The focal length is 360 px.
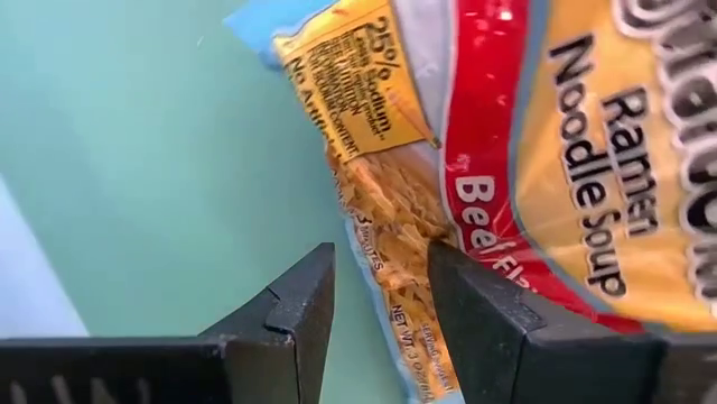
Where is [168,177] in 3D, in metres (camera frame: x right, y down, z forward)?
(-0.065, -0.008, 0.126)

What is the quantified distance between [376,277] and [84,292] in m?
0.099

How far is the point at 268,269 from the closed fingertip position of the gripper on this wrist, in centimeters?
4.4

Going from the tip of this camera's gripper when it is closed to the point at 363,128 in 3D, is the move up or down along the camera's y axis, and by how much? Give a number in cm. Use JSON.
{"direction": "up", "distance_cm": 3.6}

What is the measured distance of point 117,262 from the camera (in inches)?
4.82

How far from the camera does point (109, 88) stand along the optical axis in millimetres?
127

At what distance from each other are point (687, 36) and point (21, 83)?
184 mm

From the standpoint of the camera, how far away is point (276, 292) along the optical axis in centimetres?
7.4

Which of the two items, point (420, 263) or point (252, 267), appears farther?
point (252, 267)

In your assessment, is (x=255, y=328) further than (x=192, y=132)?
No

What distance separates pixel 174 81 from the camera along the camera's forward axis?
0.129m

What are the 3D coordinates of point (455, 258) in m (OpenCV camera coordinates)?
(0.025, 0.015, 0.094)

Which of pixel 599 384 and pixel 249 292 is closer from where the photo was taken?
pixel 599 384

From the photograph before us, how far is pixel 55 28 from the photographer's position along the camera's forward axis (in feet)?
0.420

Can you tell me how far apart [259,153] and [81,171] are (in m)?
0.061

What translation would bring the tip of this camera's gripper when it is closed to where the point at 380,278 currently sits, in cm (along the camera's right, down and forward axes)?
(-0.4, 0.2, -1.0)

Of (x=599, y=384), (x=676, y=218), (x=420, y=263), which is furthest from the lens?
(x=420, y=263)

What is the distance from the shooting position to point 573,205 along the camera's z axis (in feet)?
0.255

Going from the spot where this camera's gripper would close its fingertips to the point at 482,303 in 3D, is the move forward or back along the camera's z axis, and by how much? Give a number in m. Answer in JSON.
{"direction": "back", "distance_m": 0.034}

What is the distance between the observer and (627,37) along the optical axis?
0.064m

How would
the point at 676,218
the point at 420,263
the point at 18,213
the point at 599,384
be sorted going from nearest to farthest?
the point at 599,384, the point at 676,218, the point at 420,263, the point at 18,213

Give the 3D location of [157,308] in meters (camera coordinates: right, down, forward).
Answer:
(-0.067, 0.036, 0.122)

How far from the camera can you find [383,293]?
10.1 centimetres

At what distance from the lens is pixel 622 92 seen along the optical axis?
67mm

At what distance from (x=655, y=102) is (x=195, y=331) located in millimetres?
137

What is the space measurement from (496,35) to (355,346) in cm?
10.1

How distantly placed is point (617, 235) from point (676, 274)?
0.013 m
